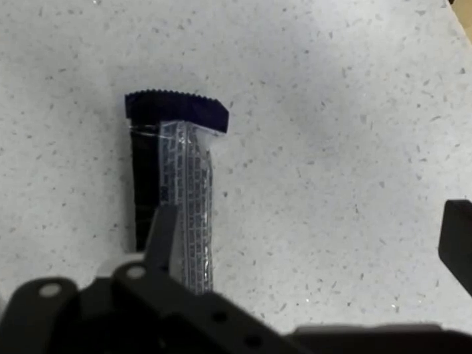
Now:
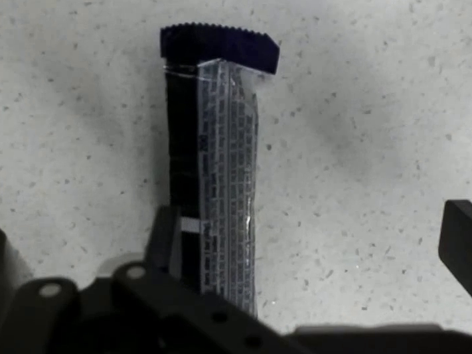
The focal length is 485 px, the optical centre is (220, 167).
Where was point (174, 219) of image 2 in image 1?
hidden
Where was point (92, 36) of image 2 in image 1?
[66, 98]
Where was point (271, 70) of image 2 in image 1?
[223, 129]
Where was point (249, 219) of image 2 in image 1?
[207, 260]
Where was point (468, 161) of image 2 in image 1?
[400, 205]
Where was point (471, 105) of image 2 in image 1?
[399, 157]
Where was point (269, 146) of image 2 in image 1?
[225, 193]
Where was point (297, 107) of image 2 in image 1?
[249, 159]
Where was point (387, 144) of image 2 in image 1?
[329, 190]
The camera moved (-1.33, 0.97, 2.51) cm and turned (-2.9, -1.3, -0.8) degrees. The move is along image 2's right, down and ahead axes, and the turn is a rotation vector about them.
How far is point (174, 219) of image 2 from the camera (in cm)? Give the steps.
Same point in image 1: hidden, so can't triangulate
Depth ~ 14.4 cm
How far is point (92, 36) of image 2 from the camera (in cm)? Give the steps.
Same point in image 1: (66, 98)
Lens distortion: small
Without the rotation = (66, 98) rotated by (2.9, 1.3, 0.8) degrees = (78, 71)
Disparity in y = 71 - 36 = 35 px
Pixels from centre = 71 - 167 = -96 px
Depth = (focal length * move down - pixels from centre * move ahead) / disparity = (485 * 0.97 - (-96) * 2.51) / 35 = (470.45 - (-240.96)) / 35 = 711.41 / 35 = 20.3 cm
